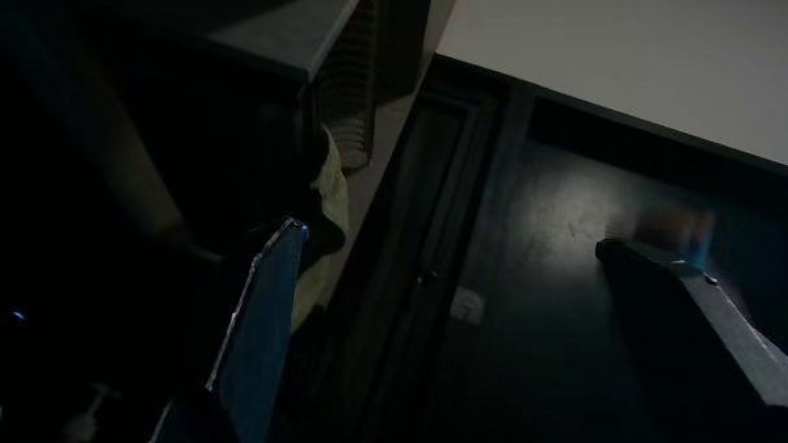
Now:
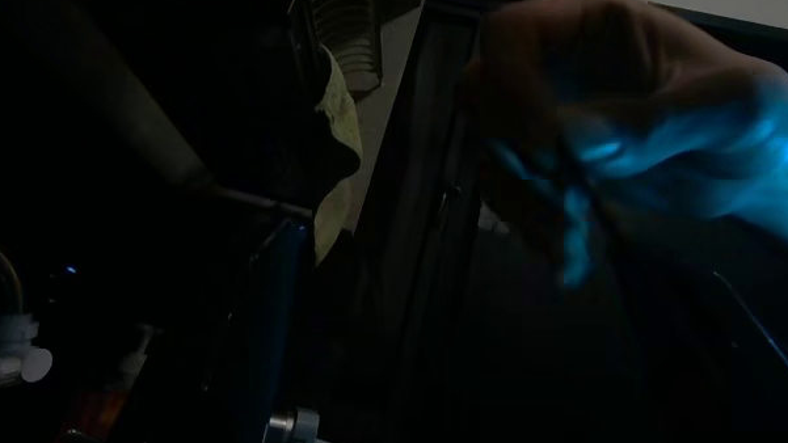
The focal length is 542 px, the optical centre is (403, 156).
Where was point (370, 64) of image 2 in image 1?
[361, 143]
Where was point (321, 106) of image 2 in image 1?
[316, 184]
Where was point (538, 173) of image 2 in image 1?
moved
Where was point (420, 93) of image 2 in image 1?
[405, 176]
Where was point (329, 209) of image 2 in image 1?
[307, 282]
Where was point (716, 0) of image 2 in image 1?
[689, 120]
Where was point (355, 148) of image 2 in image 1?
[343, 227]
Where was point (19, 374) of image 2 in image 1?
out of view
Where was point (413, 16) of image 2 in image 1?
[406, 102]
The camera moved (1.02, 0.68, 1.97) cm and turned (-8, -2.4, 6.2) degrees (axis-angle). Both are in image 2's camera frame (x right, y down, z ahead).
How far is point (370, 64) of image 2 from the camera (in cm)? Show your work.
Same point in image 1: (361, 143)
Lens distortion: small
With the camera's turn undone = (361, 143) rotated by (8, 2.4, -6.2) degrees = (378, 70)
Parallax in x = 378 - 370 = 8 px, too small to triangulate
Estimated depth ≈ 78.2 cm
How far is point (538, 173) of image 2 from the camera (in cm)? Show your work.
Same point in image 1: it moved, so can't triangulate
Estimated depth ≈ 16.1 cm
